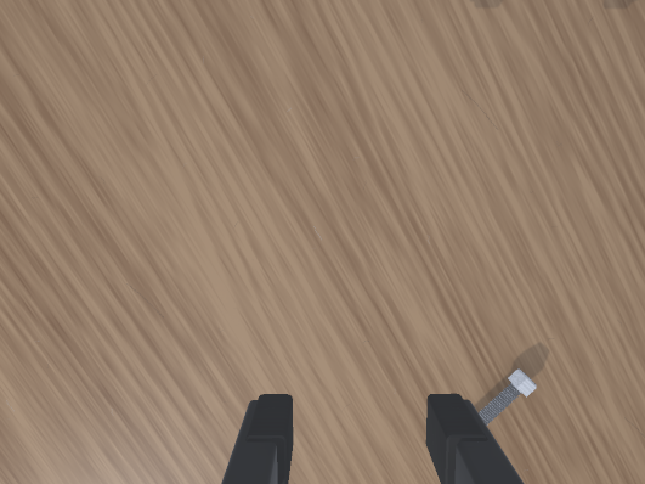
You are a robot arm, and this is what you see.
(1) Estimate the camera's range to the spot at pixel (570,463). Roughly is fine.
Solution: 27 cm
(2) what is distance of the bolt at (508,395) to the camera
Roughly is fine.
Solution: 26 cm
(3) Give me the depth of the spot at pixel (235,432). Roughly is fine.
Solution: 27 cm
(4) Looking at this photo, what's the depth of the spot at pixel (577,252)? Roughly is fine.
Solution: 26 cm
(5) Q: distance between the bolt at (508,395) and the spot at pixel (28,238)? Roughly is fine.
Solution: 26 cm
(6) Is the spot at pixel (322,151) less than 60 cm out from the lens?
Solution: Yes
